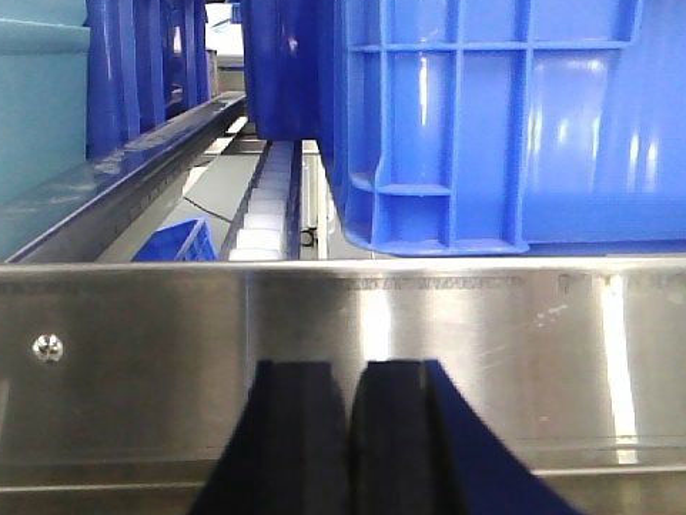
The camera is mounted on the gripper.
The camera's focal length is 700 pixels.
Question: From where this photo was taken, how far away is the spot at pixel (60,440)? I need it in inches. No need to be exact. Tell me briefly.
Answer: The depth of the spot at pixel (60,440) is 9 in.

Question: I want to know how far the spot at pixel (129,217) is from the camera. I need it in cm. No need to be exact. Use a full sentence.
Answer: From where the picture was taken, the spot at pixel (129,217) is about 47 cm away.

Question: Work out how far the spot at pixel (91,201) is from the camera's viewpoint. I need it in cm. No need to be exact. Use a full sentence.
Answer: Along the camera's viewing axis, the spot at pixel (91,201) is 37 cm out.

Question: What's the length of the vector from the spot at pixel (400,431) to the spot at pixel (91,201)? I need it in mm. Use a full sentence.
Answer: The actual distance between the spot at pixel (400,431) and the spot at pixel (91,201) is close to 308 mm.

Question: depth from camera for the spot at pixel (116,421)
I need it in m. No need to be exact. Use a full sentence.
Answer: Measured from the camera, the spot at pixel (116,421) is 0.23 m away.

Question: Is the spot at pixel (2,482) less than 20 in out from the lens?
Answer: yes

